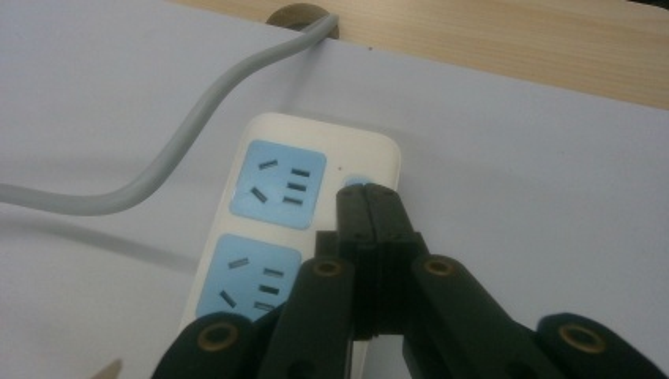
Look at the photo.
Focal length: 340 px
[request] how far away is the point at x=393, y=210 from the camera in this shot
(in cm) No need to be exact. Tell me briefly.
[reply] Estimated at 9 cm.
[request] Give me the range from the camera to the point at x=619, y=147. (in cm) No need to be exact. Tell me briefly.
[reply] Around 18 cm.
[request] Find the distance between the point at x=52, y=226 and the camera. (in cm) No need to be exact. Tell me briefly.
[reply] The point at x=52, y=226 sits about 17 cm away.
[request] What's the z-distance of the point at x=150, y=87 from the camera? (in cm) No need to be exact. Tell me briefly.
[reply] Approximately 19 cm.
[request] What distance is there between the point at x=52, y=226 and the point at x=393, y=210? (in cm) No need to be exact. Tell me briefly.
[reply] Best guess: 17 cm.
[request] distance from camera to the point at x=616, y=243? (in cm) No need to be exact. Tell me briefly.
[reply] Around 17 cm.
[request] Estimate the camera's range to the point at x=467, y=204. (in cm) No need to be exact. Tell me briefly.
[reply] The depth is 17 cm.
